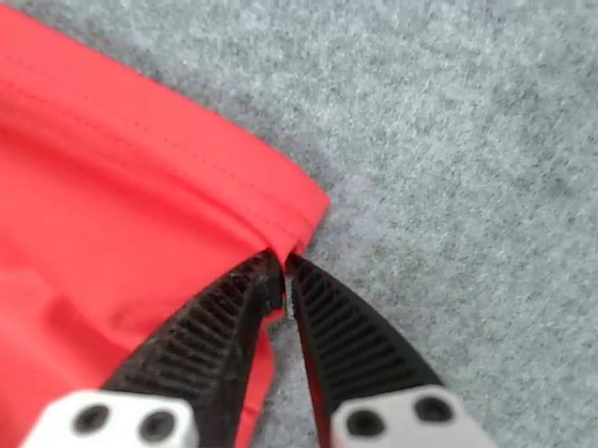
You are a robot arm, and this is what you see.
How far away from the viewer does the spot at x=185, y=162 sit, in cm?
12.5 centimetres
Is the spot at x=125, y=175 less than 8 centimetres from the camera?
no
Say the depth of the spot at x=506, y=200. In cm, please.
13.8 centimetres
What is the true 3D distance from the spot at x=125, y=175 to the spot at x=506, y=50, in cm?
12.0 centimetres
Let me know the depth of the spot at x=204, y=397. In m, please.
0.081 metres
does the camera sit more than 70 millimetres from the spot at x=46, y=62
yes
